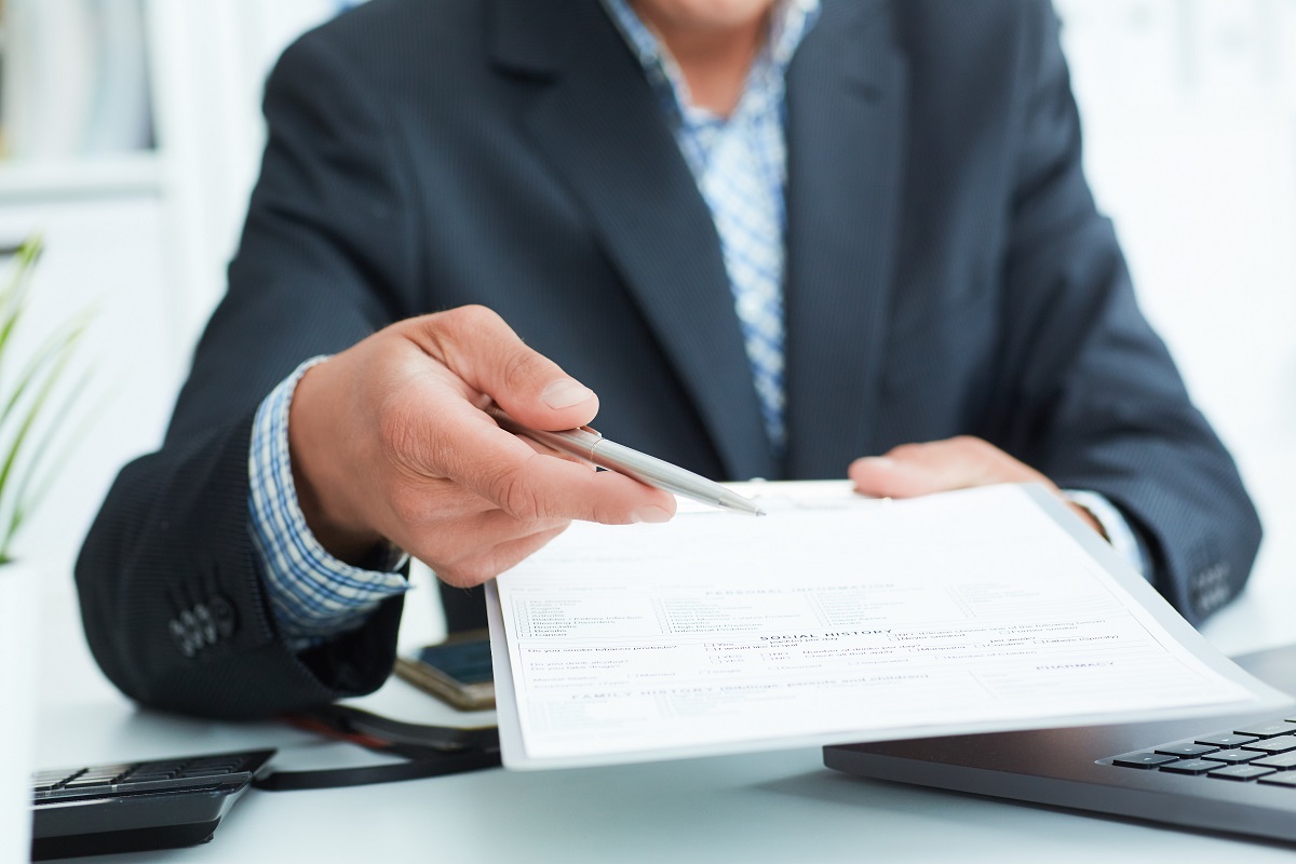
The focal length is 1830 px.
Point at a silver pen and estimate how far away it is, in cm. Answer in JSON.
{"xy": [631, 462], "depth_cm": 53.8}
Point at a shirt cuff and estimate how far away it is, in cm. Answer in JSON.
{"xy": [292, 543], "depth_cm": 64.5}
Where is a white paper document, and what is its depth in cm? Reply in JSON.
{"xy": [838, 632], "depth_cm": 54.4}
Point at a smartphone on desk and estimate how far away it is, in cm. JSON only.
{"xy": [454, 670], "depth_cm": 71.5}
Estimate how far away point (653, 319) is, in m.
0.875
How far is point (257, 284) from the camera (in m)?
0.833
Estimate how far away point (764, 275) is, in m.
0.960
